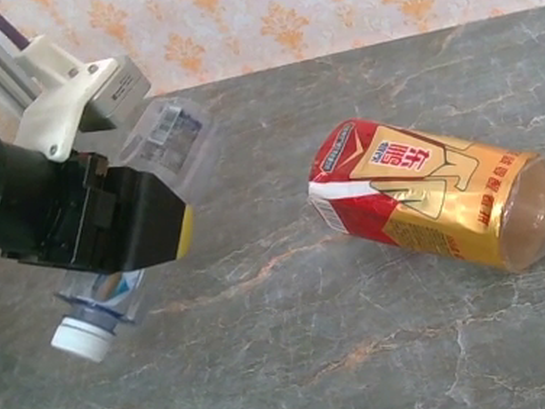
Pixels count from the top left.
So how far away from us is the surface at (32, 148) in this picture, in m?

0.334

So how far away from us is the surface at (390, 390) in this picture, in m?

0.295

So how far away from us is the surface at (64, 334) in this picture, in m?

0.350

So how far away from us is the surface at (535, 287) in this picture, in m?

0.292

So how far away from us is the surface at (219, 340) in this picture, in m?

0.387

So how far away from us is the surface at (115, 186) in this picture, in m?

0.335

